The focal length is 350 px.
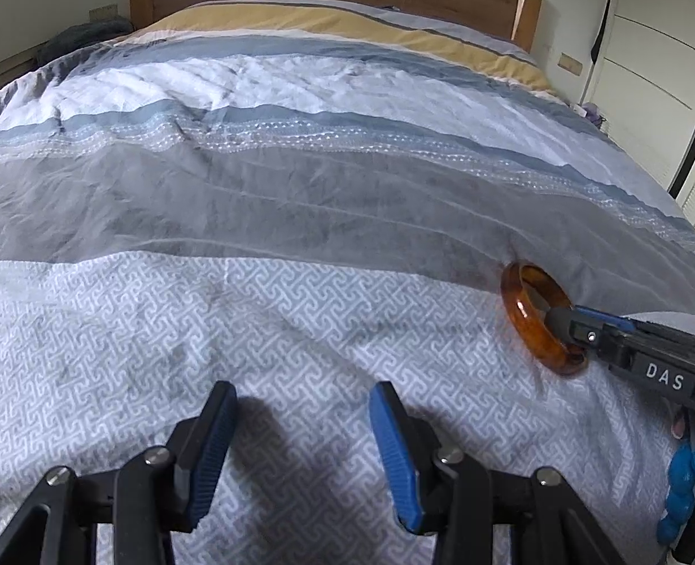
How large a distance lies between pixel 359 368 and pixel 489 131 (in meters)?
0.417

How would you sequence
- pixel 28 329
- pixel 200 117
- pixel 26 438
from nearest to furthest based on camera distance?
pixel 26 438 < pixel 28 329 < pixel 200 117

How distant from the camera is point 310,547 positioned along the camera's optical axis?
0.283ft

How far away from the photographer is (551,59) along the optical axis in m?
1.326

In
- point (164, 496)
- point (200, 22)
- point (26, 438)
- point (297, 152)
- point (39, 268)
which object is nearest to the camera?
point (164, 496)

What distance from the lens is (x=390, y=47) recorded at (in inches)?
33.08

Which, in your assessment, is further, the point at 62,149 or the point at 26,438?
the point at 62,149

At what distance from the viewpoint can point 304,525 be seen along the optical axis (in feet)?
0.298

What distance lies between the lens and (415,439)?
0.087 meters

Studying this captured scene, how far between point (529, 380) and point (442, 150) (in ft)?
0.820

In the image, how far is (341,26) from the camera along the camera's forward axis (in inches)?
34.45

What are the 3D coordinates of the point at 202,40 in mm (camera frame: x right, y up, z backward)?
(-358, 650, -697)

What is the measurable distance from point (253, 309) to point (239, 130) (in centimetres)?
21.2

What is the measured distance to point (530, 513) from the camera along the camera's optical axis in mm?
60

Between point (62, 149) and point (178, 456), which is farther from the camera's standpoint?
point (62, 149)

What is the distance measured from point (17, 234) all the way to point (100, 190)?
7.1 centimetres

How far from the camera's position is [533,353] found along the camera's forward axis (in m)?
0.158

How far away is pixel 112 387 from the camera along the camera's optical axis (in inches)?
4.22

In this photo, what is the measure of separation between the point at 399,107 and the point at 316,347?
0.383m

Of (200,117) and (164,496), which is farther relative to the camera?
(200,117)

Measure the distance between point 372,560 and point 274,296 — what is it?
116 mm

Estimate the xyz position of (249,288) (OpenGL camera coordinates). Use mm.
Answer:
(-45, -3, -154)

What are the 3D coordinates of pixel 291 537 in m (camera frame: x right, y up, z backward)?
(-0.015, -0.081, -0.087)
